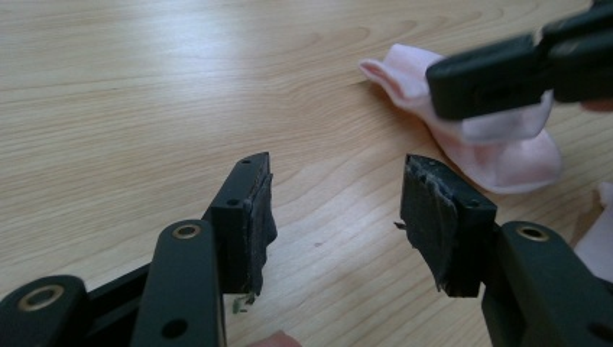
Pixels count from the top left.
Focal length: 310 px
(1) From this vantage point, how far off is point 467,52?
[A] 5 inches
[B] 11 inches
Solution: A
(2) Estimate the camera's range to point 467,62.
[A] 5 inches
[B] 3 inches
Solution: A
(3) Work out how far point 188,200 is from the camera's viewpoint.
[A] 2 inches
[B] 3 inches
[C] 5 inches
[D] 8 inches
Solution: C
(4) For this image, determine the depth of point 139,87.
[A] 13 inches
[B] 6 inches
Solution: B
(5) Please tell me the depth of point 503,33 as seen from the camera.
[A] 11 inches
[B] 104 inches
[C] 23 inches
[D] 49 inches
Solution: A
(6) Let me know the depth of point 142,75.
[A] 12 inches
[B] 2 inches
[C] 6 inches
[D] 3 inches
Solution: C
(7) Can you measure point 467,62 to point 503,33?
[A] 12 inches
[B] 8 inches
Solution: B
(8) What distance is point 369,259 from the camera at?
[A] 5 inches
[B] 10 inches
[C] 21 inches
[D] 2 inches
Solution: A
